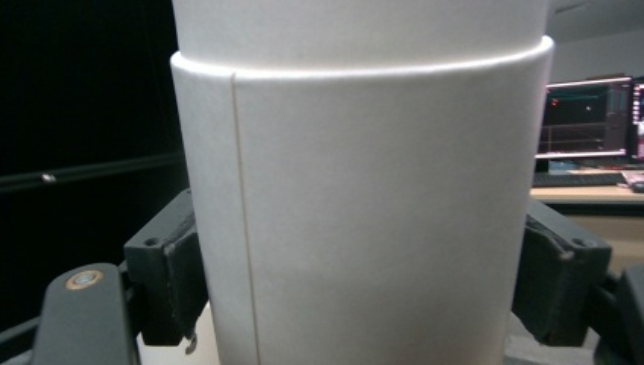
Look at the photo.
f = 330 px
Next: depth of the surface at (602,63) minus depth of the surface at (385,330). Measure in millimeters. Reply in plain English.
Depth difference is 2667 mm.

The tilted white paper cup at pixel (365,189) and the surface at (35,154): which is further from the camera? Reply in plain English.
The surface at (35,154) is further.

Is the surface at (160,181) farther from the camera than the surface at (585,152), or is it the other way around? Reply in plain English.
It would be the surface at (585,152).

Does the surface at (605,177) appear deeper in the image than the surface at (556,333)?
Yep.

